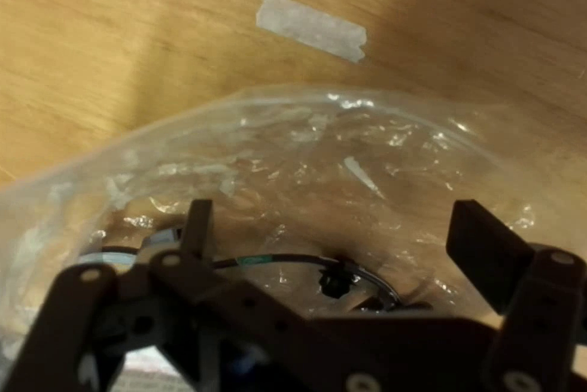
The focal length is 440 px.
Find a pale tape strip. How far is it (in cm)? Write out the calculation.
Pixel: (312, 26)
Edges: (259, 7), (363, 47)
Size in the image = sqrt((363 - 259)^2 + (47 - 7)^2) = 111 px
Real size: about 4.1 cm
Depth = focal length * real size / size in the image = 440 * 4.1 / 111 = 16.3 cm
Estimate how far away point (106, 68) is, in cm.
18.8
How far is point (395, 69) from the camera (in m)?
0.16
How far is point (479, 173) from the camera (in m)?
0.18
